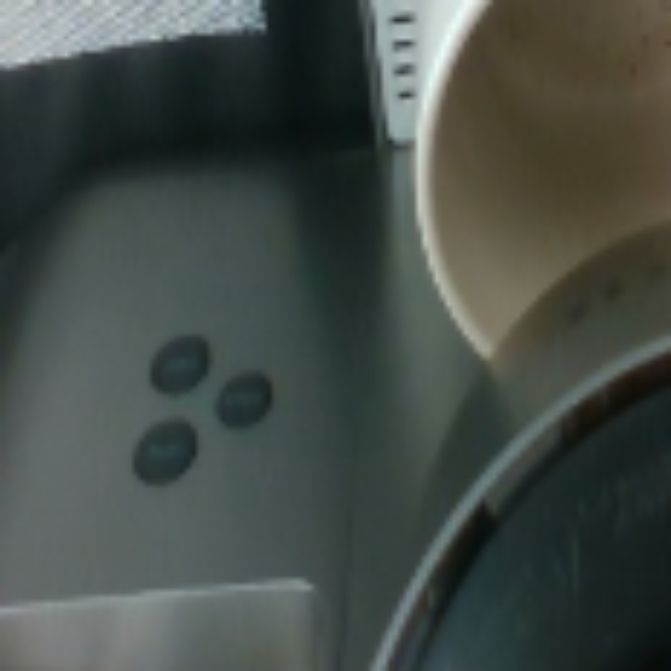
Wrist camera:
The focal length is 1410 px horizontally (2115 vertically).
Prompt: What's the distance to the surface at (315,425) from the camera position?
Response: 14.1 in

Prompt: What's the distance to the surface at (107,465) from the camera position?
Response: 14.3 in

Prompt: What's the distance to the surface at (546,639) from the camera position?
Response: 6.1 in

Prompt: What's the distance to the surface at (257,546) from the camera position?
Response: 13.3 in

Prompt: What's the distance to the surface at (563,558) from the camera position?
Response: 6.0 in

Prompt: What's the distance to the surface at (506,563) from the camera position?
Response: 6.1 in

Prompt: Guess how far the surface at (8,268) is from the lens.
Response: 17.0 in

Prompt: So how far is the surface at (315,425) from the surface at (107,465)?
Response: 2.1 in

